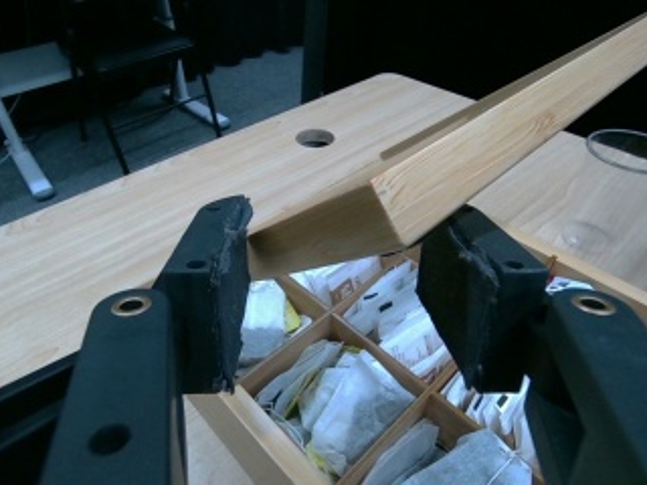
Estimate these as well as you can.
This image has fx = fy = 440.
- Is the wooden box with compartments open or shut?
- The wooden box is open.
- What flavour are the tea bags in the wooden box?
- Can't tell from the photo.
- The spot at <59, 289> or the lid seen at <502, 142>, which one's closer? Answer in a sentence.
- The closer one is the lid seen at <502, 142>.
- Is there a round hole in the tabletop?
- Yes, there is a round hole in the tabletop.
